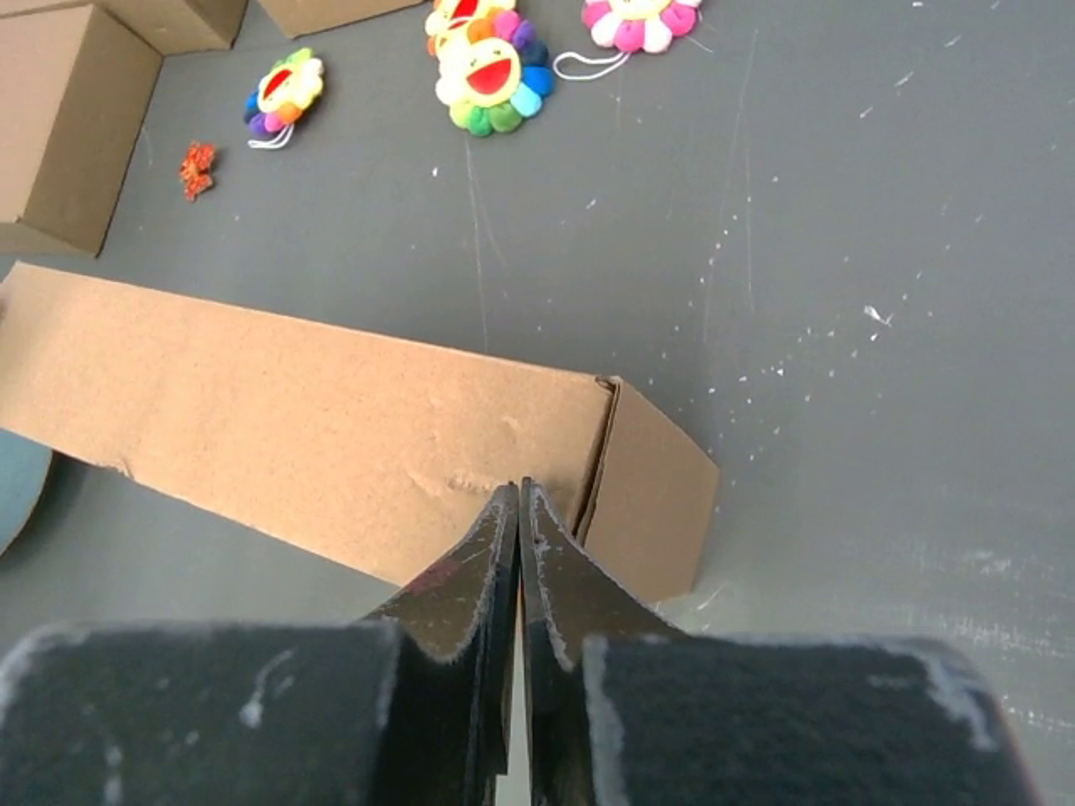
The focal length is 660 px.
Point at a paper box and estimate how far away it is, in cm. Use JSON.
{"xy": [177, 26], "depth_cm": 51.5}
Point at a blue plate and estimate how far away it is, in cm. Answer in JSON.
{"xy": [24, 460], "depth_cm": 49.9}
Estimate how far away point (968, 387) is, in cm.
28.3
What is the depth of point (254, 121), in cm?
47.3
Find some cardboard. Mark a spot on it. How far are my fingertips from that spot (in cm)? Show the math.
Where the fingertips would meet: at (520, 498), depth ≈ 14.9 cm
Cardboard: at (356, 445), depth ≈ 17.2 cm
Ahead = object depth − fingertip depth = 17.2 − 14.9 = 2.3 cm
Right of the fingertips ≈ -4.3 cm
Down from the fingertips ≈ -1.0 cm
Straight-line distance = √(ahead² + right² + down²) = √(2.3² + (-4.3)² + (-1.0)²) = 5.0 cm
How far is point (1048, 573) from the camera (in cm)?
26.0
